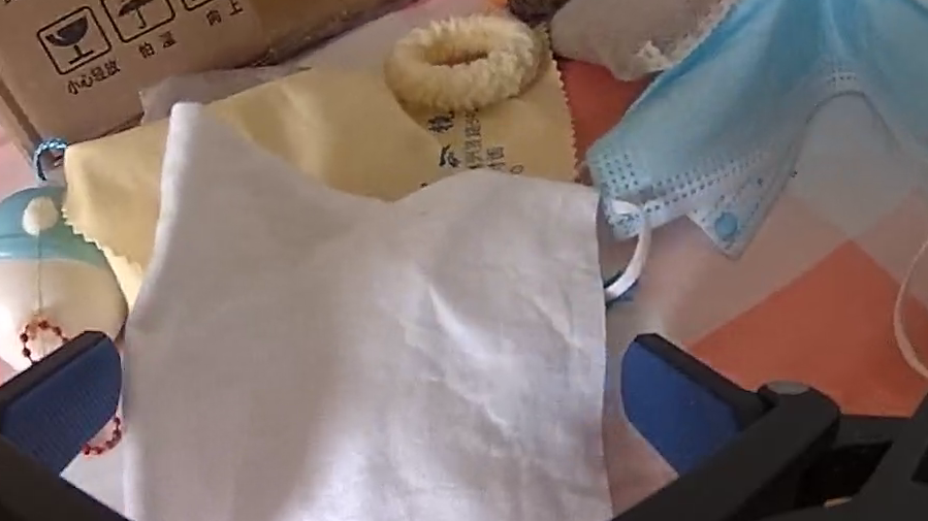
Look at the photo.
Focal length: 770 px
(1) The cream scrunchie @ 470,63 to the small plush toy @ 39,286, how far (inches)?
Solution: 5.4 in.
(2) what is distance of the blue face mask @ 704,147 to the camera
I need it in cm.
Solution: 17.8 cm.
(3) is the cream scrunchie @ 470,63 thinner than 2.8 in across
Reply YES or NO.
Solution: YES.
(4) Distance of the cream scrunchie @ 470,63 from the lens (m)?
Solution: 0.228 m.
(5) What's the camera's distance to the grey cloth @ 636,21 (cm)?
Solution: 19.3 cm.
